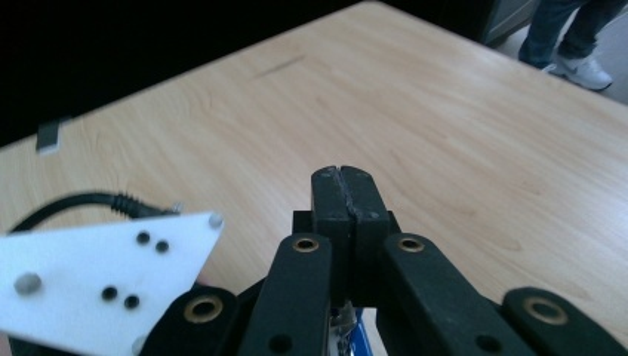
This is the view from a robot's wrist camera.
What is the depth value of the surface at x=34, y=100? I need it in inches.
21.4
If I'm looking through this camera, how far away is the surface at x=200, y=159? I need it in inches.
13.1
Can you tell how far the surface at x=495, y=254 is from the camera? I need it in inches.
9.9
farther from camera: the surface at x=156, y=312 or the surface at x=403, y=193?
surface at x=403, y=193
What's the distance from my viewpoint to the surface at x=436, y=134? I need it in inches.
13.4
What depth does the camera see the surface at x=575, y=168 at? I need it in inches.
11.9
